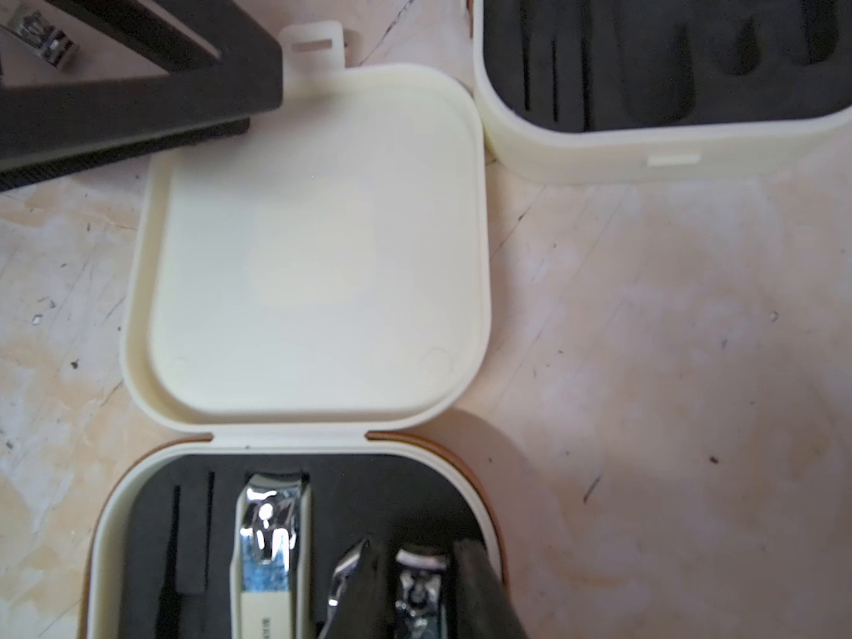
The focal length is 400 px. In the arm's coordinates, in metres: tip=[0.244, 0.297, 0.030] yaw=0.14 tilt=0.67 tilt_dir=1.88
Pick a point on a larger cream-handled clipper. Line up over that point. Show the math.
Larger cream-handled clipper: at (269, 577)
Going straight down, the gripper lands at: (416, 582)
Gap right in the image: about -0.040 m
Gap up in the image: about -0.002 m
Image right, in the arm's axes = (cos(yaw), sin(yaw)) = (cos(0.14), sin(0.14)) = (0.990, 0.140)
Image up, in the arm's axes = (-sin(yaw), cos(yaw)) = (-0.140, 0.990)
Move = gap right * image right + gap up * image up = -0.040 * (0.990, 0.140) + (-0.002) * (-0.140, 0.990) = (-0.039, -0.008) m
Target = tip + move = (0.244, 0.297) + (-0.039, -0.008) = (0.205, 0.289) m
Length of the move = sqrt((-0.039)^2 + (-0.008)^2) = 0.040 m
Lined up to begin with (within 0.02 m)? 0.040 >= 0.02, so no
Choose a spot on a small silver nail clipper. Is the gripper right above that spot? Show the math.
Small silver nail clipper: at (420, 613)
Going straight down, the gripper lands at: (416, 582)
Gap right in the image: about 0.001 m
Gap up in the image: about -0.006 m
Image right, in the arm's axes = (cos(yaw), sin(yaw)) = (cos(0.14), sin(0.14)) = (0.990, 0.140)
Image up, in the arm's axes = (-sin(yaw), cos(yaw)) = (-0.140, 0.990)
Move = gap right * image right + gap up * image up = 0.001 * (0.990, 0.140) + (-0.006) * (-0.140, 0.990) = (0.002, -0.006) m
Target = tip + move = (0.244, 0.297) + (0.002, -0.006) = (0.246, 0.291) m
Length of the move = sqrt(0.002^2 + (-0.006)^2) = 0.006 m
Lined up (within 0.02 m)? 0.006 < 0.02, so yes
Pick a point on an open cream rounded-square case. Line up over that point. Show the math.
Open cream rounded-square case: at (98, 557)
Going straight down, the gripper lands at: (416, 582)
Gap right in the image: about -0.094 m
Gap up in the image: about -0.002 m
Image right, in the arm's axes = (cos(yaw), sin(yaw)) = (cos(0.14), sin(0.14)) = (0.990, 0.140)
Image up, in the arm's axes = (-sin(yaw), cos(yaw)) = (-0.140, 0.990)
Move = gap right * image right + gap up * image up = -0.094 * (0.990, 0.140) + (-0.002) * (-0.140, 0.990) = (-0.093, -0.015) m
Target = tip + move = (0.244, 0.297) + (-0.093, -0.015) = (0.151, 0.282) m
Length of the move = sqrt((-0.093)^2 + (-0.015)^2) = 0.094 m
Lined up to begin with (within 0.02 m)? 0.094 >= 0.02, so no
